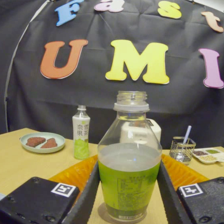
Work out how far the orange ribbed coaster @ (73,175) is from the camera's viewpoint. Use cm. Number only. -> 9.8
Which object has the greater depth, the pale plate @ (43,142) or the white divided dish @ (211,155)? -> pale plate
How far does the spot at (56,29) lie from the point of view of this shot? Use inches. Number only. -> 27.1
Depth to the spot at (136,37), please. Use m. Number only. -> 0.635
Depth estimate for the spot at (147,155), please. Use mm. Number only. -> 101
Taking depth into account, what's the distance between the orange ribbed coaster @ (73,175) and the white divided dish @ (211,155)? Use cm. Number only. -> 56.6
